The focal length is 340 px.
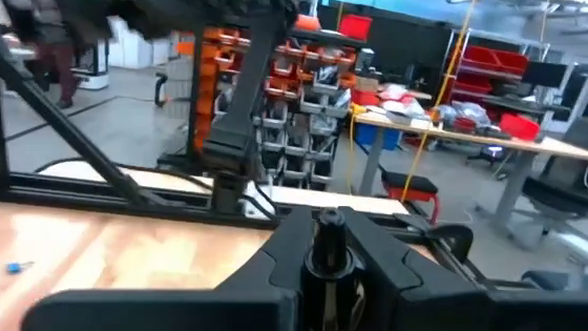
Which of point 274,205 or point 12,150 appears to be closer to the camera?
point 274,205

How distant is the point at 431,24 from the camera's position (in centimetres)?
457.2

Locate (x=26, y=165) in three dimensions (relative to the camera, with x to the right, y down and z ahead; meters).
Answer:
(-1.880, 0.000, 2.333)

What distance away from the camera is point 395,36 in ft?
14.958

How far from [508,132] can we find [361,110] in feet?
3.698

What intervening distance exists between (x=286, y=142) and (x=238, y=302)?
7.070 ft

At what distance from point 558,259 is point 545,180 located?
2.084ft

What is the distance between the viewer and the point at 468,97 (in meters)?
4.561

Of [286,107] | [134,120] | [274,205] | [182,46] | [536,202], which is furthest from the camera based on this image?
[134,120]

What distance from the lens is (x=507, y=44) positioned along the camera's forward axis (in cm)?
477.8

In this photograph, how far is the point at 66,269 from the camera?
0.410 metres

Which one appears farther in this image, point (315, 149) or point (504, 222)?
point (504, 222)

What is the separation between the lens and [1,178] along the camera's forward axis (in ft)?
1.664

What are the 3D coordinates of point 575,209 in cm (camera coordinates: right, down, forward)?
(204.5, 31.9, 247.0)

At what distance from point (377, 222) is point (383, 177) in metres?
1.880

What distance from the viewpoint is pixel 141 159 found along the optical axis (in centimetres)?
273.3

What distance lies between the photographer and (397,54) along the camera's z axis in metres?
4.599

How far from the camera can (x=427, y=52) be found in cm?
460.7

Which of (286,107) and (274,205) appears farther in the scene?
(286,107)

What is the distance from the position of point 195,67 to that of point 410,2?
3678 millimetres

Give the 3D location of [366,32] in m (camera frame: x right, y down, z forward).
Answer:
(0.446, -0.815, 2.063)

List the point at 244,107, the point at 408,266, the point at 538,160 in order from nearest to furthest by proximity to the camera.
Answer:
the point at 408,266, the point at 244,107, the point at 538,160

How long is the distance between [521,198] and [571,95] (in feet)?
8.171
